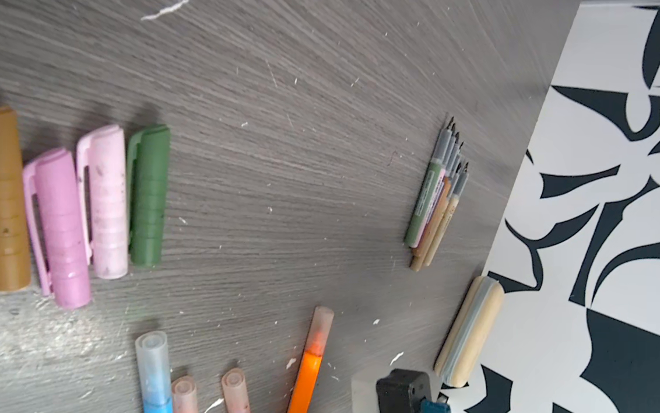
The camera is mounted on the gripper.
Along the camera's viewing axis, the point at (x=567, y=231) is 731 millimetres out.
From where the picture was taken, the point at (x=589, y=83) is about 742 millimetres away.
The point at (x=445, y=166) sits 419 millimetres from the camera.
